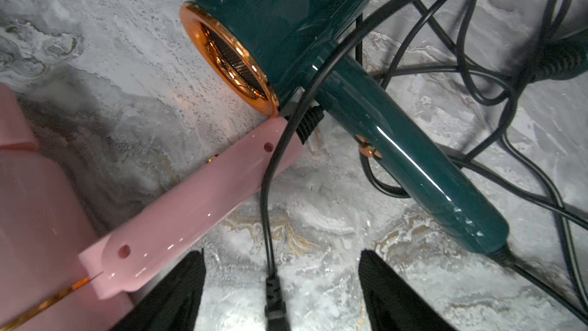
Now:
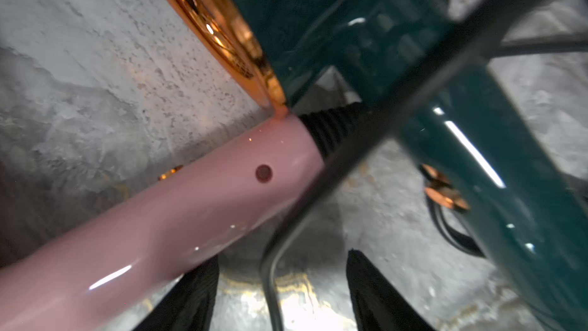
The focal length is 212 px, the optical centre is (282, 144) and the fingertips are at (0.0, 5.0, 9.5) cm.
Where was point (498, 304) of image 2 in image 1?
[411, 230]
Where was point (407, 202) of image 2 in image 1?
[349, 165]
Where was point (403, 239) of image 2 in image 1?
[347, 189]
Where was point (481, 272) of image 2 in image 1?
[399, 209]
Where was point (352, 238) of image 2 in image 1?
[315, 189]
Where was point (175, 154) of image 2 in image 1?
[200, 137]
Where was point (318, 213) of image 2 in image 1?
[292, 173]
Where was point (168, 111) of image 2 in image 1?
[196, 111]
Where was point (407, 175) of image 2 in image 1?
[348, 148]
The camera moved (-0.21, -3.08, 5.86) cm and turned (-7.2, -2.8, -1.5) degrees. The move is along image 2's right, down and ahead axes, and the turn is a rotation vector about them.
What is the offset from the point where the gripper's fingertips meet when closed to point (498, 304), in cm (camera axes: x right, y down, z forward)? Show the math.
In image 1: (411, 230)
Lens distortion: small
Without the rotation = (411, 230) rotated by (7.2, 2.8, 1.5) degrees = (418, 206)
Disparity in y = 206 - 304 = -98 px
Pixels from centre = 206 - 144 = 62 px
Depth = (focal length · move down - pixels from centre · move ahead) / disparity = (212 · (-3.08) - 62 · 5.86) / (-98) = (-652.96 - 363.32) / (-98) = -1016.28 / (-98) = 10.4 cm
Right of the camera ≈ 10.6 cm
Down from the camera ≈ 7.4 cm
Offset = (right, down, depth) - fingertips = (10.6, 7.4, 10.4) - (0.0, 5.0, 9.5) = (10.6, 2.4, 0.9) cm
Is that point where the fingertips would close? no
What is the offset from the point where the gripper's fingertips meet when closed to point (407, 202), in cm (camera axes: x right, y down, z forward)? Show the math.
In image 1: (349, 165)
Lens distortion: small
Without the rotation = (349, 165) rotated by (7.2, 2.8, 1.5) degrees = (360, 140)
Disparity in y = 140 - 202 = -62 px
Pixels from centre = 140 - 144 = -4 px
Depth = (focal length · move down - pixels from centre · move ahead) / disparity = (212 · (-3.08) - (-4) · 5.86) / (-62) = (-652.96 - (-23.44)) / (-62) = -629.52 / (-62) = 10.2 cm
Right of the camera ≈ 6.0 cm
Down from the camera ≈ 2.6 cm
Offset = (right, down, depth) - fingertips = (6.0, 2.6, 10.2) - (0.0, 5.0, 9.5) = (6.0, -2.4, 0.7) cm
Is that point where the fingertips would close? no
